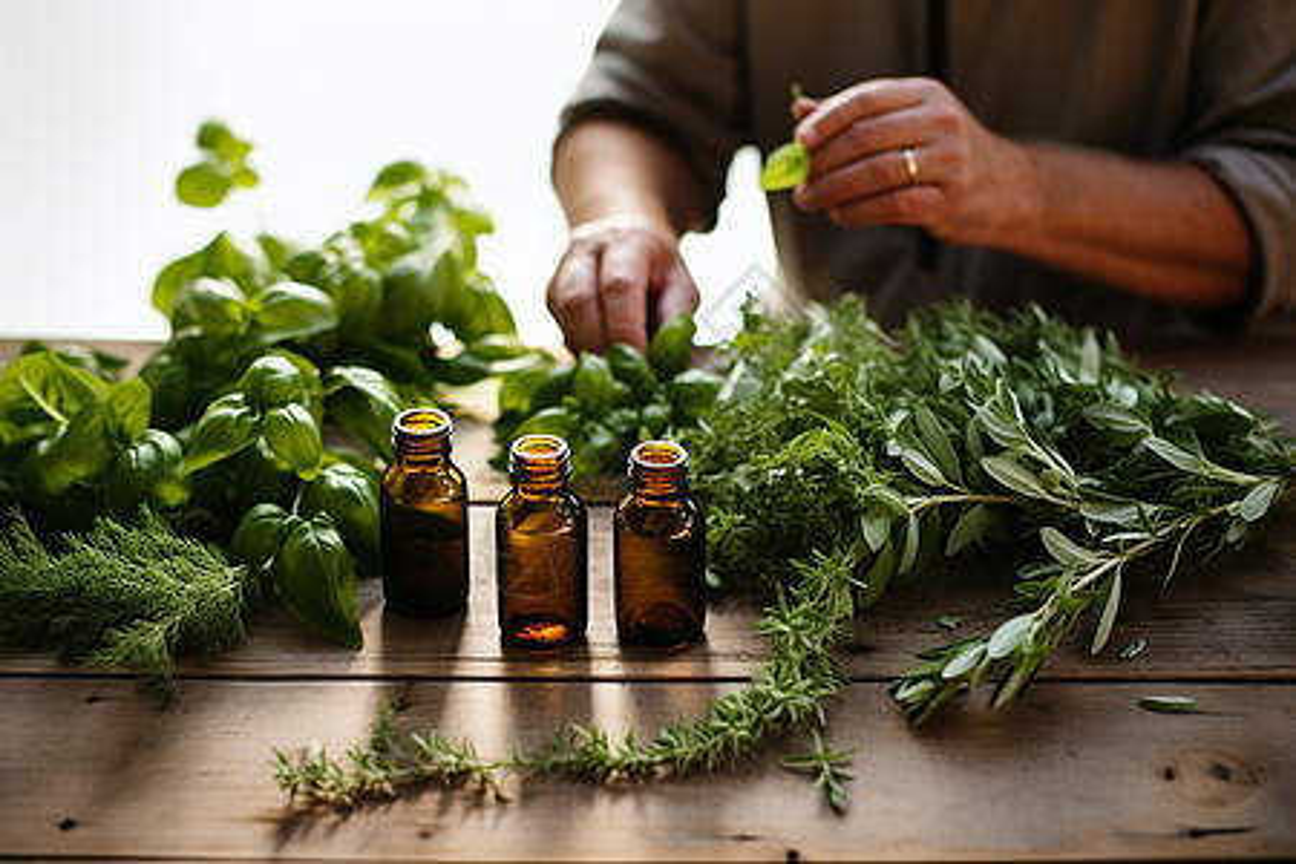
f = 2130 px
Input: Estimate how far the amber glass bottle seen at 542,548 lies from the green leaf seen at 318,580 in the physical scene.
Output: Approx. 8.1 centimetres.
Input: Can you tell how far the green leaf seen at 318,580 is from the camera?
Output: Approx. 75.2 centimetres.
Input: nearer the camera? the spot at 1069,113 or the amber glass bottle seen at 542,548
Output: The amber glass bottle seen at 542,548.
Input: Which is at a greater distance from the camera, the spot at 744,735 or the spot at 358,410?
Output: The spot at 358,410.
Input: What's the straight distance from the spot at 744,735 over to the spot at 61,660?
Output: Approx. 24.2 centimetres.
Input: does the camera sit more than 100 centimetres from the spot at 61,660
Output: No.
